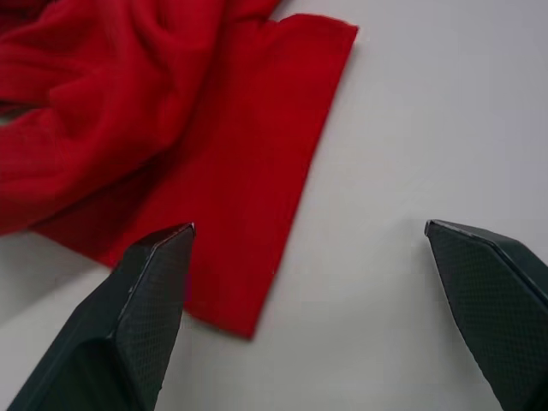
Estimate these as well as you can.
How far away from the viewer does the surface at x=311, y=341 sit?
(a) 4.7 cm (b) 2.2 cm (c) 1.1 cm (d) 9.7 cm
d
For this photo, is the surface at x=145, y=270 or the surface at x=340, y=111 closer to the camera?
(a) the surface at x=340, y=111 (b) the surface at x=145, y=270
b
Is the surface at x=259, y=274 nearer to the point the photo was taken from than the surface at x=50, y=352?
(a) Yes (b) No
b
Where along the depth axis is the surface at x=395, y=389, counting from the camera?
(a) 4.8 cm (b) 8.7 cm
b
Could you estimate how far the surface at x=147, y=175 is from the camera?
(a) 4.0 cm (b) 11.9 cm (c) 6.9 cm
b
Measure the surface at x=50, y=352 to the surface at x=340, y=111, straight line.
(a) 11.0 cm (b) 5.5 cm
a
